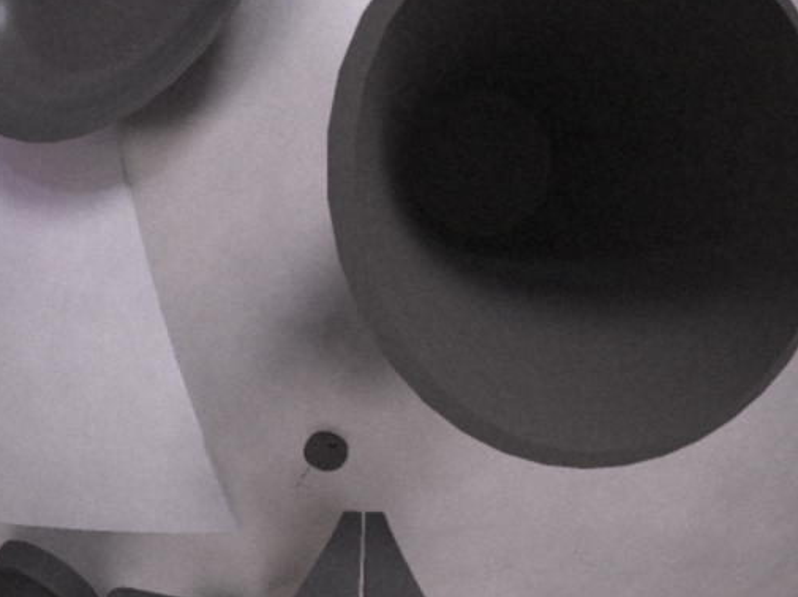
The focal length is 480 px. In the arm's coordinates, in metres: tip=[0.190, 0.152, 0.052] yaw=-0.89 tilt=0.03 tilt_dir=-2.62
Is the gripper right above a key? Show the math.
Key: at (321, 458)
Going straight down, the gripper lands at: (366, 443)
Error right in the image: about -0.018 m
Error up in the image: about -0.007 m
Image right, in the arm's axes = (cos(yaw), sin(yaw)) = (cos(-0.89), sin(-0.89)) = (0.629, -0.777)
Image up, in the arm's axes = (-sin(yaw), cos(yaw)) = (0.777, 0.629)
Move = error right * image right + error up * image up = -0.018 * (0.629, -0.777) + (-0.007) * (0.777, 0.629) = (-0.017, 0.010) m
New position = tip + move = (0.190, 0.152) + (-0.017, 0.010) = (0.173, 0.162) m
Distance to move = sqrt((-0.017)^2 + 0.010^2) = 0.01972 m
Lined up (within 0.02 m)? 0.01972 < 0.02, so yes
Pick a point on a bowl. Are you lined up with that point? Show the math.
Bowl: at (78, 33)
Going straight down, the gripper lands at: (366, 443)
Error right in the image: about -0.111 m
Error up in the image: about 0.167 m
Image right, in the arm's axes = (cos(yaw), sin(yaw)) = (cos(-0.89), sin(-0.89)) = (0.629, -0.777)
Image up, in the arm's axes = (-sin(yaw), cos(yaw)) = (0.777, 0.629)
Move = error right * image right + error up * image up = -0.111 * (0.629, -0.777) + 0.167 * (0.777, 0.629) = (0.060, 0.191) m
New position = tip + move = (0.190, 0.152) + (0.060, 0.191) = (0.250, 0.343) m
Distance to move = sqrt(0.060^2 + 0.191^2) = 0.200 m
Lined up (within 0.02 m)? 0.200 >= 0.02, so no
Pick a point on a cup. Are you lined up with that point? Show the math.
Cup: at (587, 195)
Going straight down, the gripper lands at: (366, 443)
Error right in the image: about 0.063 m
Error up in the image: about 0.108 m
Image right, in the arm's axes = (cos(yaw), sin(yaw)) = (cos(-0.89), sin(-0.89)) = (0.629, -0.777)
Image up, in the arm's axes = (-sin(yaw), cos(yaw)) = (0.777, 0.629)
Move = error right * image right + error up * image up = 0.063 * (0.629, -0.777) + 0.108 * (0.777, 0.629) = (0.124, 0.019) m
New position = tip + move = (0.190, 0.152) + (0.124, 0.019) = (0.314, 0.171) m
Distance to move = sqrt(0.124^2 + 0.019^2) = 0.125 m
Lined up (within 0.02 m)? 0.125 >= 0.02, so no
